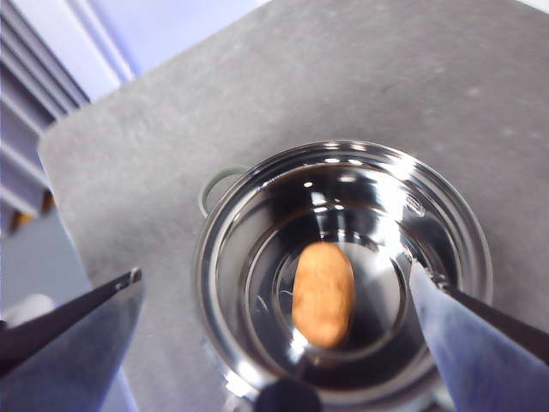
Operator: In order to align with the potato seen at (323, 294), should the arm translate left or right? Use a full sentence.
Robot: Compared with the jaws, the potato seen at (323, 294) is off to the right.
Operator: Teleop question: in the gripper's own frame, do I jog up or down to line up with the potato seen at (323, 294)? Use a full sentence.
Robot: To aim directly at the potato seen at (323, 294), the end effector must shift, in its own frame, down.
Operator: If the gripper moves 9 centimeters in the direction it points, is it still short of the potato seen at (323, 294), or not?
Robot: yes
